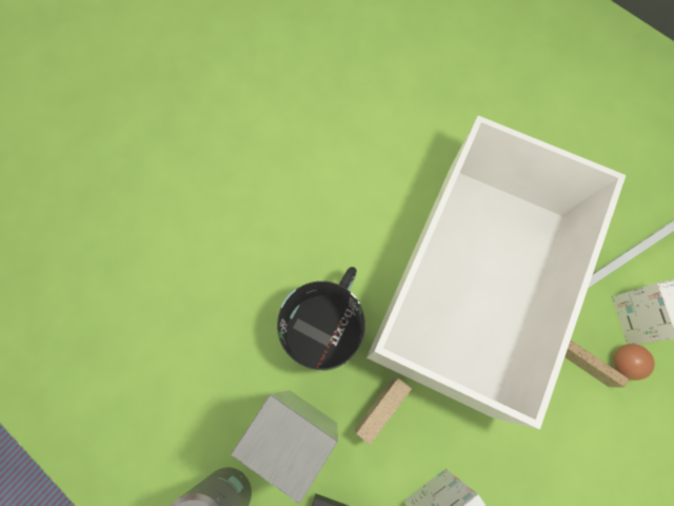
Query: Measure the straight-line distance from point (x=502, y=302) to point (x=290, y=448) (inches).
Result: 12.4
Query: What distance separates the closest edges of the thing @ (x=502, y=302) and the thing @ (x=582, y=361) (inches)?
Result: 1.4
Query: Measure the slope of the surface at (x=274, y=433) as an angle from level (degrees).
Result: 0
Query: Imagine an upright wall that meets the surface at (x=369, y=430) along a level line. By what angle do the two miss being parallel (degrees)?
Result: 89
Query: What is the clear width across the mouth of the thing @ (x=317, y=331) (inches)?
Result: 3.4
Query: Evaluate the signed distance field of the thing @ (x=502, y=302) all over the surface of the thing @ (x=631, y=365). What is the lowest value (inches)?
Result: 3.6
